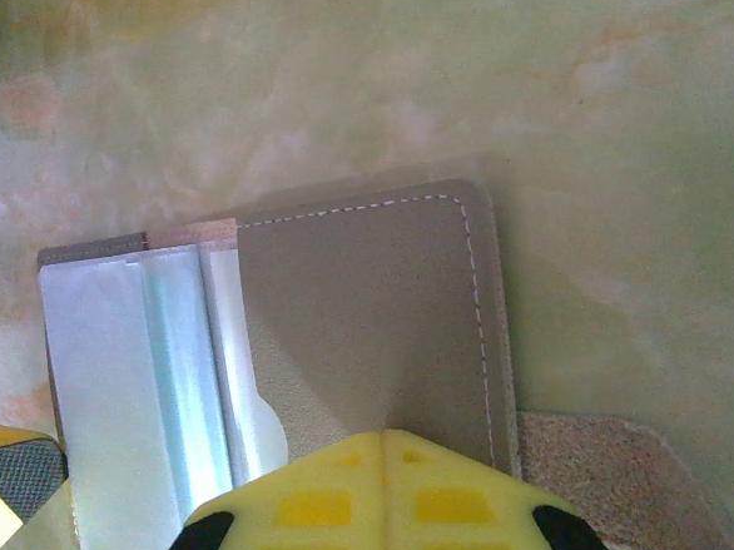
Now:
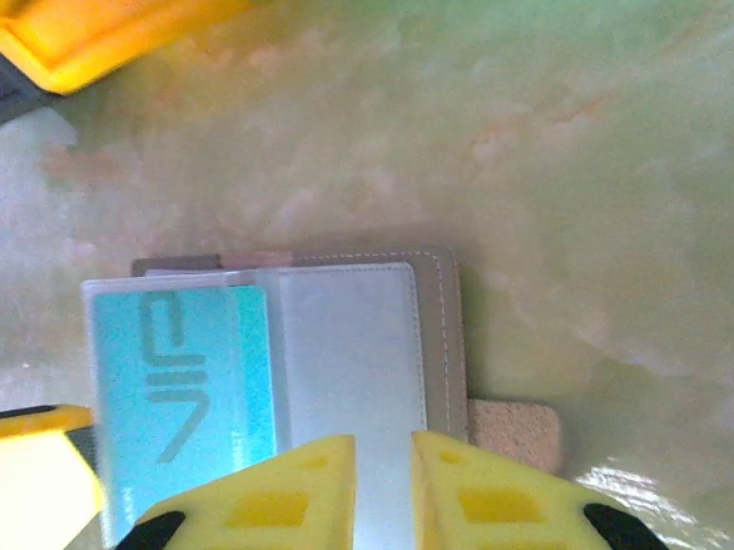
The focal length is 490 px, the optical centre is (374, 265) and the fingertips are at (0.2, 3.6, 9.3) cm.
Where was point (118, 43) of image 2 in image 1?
out of view
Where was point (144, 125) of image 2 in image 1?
[60, 41]
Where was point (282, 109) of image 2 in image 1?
[256, 9]
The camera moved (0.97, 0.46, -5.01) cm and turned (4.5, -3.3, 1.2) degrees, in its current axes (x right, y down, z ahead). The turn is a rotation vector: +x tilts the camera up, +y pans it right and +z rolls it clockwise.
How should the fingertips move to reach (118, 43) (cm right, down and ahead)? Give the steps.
Same point in image 1: out of view, so can't triangulate
Estimated depth ~ 16.1 cm
Right of the camera = (x - centre x) * depth / focal length = (118 - 374) * 16.1 / 490 = -8.4 cm
Down from the camera = (y - centre y) * depth / focal length = (43 - 265) * 16.1 / 490 = -7.3 cm
From the fingertips = (right, down, depth) - fingertips = (-8.4, -7.3, 16.1) - (0.2, 3.6, 9.3) = (-8.6, -10.9, 6.8) cm
Between the fingers? no
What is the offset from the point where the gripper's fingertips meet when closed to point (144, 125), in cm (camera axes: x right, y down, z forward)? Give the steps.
Same point in image 1: (60, 41)
Lens distortion: small
Without the rotation = (60, 41) rotated by (-4.5, 3.3, -1.2) degrees = (103, 98)
Parallax in x = 103 - 144 = -41 px
Pixels from centre = 103 - 374 = -271 px
Depth = (focal length * move right - pixels from centre * move ahead) / parallax = (490 * 0.97 - (-271) * (-5.01)) / (-41) = (475.3 - 1357.71) / (-41) = -882.41 / (-41) = 21.5 cm
Right of the camera = (x - centre x) * depth / focal length = (144 - 374) * 21.5 / 490 = -10.1 cm
Down from the camera = (y - centre y) * depth / focal length = (125 - 265) * 21.5 / 490 = -6.1 cm
From the fingertips = (right, down, depth) - fingertips = (-10.1, -6.1, 21.5) - (0.2, 3.6, 9.3) = (-10.3, -9.7, 12.2) cm
Between the fingers? no
